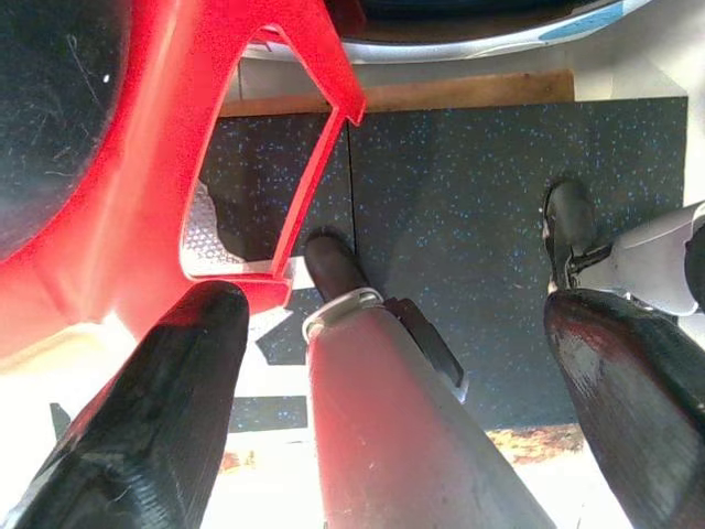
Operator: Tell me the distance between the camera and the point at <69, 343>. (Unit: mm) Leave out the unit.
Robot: 214
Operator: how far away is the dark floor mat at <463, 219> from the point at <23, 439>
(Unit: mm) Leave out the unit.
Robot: 747
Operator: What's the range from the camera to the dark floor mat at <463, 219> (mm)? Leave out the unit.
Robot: 647
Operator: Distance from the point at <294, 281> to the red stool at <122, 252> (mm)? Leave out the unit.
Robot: 441
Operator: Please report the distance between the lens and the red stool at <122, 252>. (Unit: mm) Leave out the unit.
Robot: 215
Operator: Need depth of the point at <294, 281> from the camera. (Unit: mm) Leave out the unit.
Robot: 655
